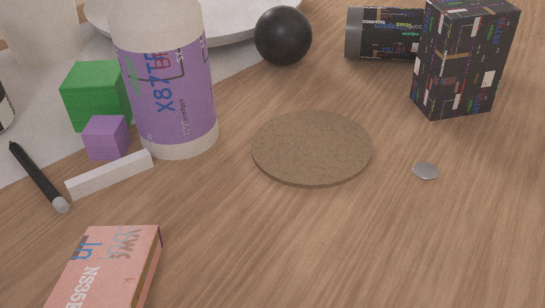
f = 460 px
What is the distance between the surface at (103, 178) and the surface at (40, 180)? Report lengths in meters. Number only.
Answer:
0.045
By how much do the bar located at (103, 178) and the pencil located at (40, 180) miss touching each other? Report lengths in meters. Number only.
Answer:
0.004
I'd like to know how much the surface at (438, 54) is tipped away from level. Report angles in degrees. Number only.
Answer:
90
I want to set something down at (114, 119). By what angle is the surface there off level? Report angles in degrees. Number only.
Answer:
0
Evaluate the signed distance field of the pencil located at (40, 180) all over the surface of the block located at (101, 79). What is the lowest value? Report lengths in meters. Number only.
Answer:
0.040
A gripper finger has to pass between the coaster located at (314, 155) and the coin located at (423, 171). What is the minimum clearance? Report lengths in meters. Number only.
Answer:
0.030
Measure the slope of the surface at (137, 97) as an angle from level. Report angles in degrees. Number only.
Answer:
90
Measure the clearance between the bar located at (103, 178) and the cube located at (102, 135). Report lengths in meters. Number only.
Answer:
0.012
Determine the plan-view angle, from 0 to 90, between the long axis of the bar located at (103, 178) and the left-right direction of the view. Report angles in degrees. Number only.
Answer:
35
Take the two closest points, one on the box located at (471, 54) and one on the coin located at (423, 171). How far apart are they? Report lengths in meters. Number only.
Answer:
0.054
